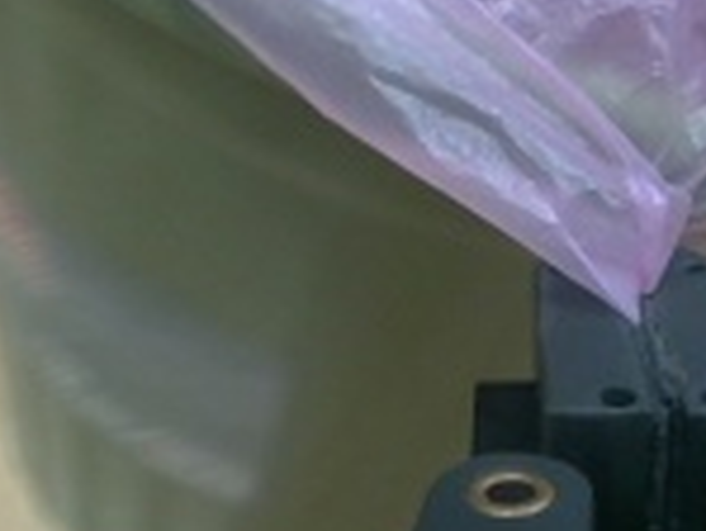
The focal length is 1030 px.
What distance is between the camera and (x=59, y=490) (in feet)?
0.822

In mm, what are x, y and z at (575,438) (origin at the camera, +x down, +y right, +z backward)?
(13, 17, -77)

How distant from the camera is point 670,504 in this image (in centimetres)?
7.8

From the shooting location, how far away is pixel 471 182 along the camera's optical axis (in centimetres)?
9.1

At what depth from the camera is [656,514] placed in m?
0.078

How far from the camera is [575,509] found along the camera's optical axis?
6.7 centimetres

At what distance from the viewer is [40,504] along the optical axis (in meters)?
0.267

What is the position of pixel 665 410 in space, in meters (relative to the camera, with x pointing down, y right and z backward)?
(0.011, 0.025, -0.079)

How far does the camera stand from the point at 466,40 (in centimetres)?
9.2

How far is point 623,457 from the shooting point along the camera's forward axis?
0.252 feet

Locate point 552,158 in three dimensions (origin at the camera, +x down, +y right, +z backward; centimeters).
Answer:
(-1.0, 1.8, -9.1)

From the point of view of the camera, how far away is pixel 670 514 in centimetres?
7.8
